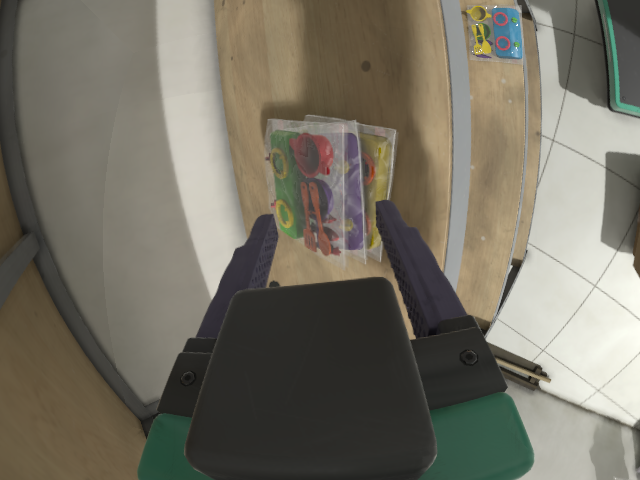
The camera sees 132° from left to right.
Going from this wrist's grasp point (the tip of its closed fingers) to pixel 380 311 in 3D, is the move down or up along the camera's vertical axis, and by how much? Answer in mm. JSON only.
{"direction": "down", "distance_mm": 24}

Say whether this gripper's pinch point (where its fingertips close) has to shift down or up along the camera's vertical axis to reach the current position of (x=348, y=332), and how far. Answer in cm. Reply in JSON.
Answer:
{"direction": "down", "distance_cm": 2.6}

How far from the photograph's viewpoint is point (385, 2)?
159 mm

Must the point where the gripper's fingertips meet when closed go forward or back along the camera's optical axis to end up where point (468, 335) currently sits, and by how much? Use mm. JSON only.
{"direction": "back", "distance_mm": 110}

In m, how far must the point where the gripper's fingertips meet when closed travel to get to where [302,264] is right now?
0.236

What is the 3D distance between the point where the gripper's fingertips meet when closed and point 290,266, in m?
0.270

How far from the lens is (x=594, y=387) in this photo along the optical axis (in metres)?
0.677

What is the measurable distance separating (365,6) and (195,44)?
13.44 inches

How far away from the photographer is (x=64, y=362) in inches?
9.80

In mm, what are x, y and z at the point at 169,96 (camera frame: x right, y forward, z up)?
(-246, 364, 234)

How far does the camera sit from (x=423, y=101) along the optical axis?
0.178 meters

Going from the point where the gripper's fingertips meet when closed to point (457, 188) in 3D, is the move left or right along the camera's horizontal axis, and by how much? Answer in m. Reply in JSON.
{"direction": "right", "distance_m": 0.104}

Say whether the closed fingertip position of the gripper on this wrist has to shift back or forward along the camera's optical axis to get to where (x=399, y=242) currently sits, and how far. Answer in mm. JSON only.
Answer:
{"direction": "back", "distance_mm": 49}

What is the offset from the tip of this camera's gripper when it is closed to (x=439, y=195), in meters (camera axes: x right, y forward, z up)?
(0.089, 0.031, 0.022)

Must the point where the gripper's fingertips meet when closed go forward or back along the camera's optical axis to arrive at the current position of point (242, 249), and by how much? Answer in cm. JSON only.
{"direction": "back", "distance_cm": 3.8}

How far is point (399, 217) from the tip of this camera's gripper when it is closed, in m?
0.047

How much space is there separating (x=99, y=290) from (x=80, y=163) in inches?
8.34

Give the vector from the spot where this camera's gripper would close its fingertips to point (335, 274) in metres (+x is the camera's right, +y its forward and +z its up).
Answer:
(0.016, 0.175, -0.056)

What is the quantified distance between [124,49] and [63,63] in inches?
4.12

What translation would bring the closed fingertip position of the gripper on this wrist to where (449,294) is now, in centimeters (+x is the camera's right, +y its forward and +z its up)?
(4.0, -8.3, -3.1)
